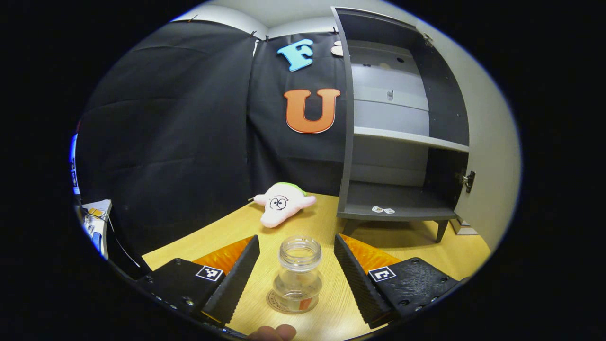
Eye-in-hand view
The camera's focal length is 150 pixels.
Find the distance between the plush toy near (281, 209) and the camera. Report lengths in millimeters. 406mm.
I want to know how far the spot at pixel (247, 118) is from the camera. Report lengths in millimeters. 787mm.
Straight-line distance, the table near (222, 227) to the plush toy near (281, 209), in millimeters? 181mm.
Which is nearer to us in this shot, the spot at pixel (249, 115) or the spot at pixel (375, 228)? The spot at pixel (375, 228).
